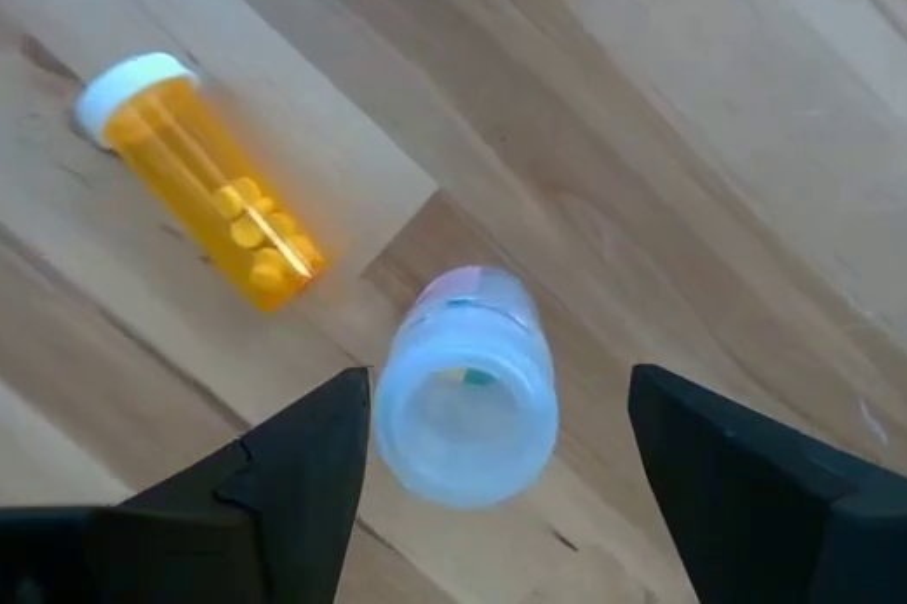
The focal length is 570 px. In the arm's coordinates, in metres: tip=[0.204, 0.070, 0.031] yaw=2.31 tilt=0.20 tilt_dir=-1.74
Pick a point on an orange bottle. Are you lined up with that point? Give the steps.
Orange bottle: at (209, 176)
Spot straight below the gripper: (510, 387)
Gap right in the image ≈ -0.076 m
Gap up in the image ≈ 0.040 m
Image right, in the arm's axes = (cos(yaw), sin(yaw)) = (cos(2.31), sin(2.31)) = (-0.674, 0.739)
Image up, in the arm's axes = (-sin(yaw), cos(yaw)) = (-0.739, -0.674)
Move = gap right × image right + gap up × image up = -0.076 × (-0.674, 0.739) + 0.040 × (-0.739, -0.674) = (0.022, -0.083) m
Goal = tip + move = (0.204, 0.070) + (0.022, -0.083) = (0.226, -0.013) m
Length of the move = √(0.022² + (-0.083)²) = 0.086 m
Lined up (within 0.02 m)? 0.086 ≥ 0.02, so no
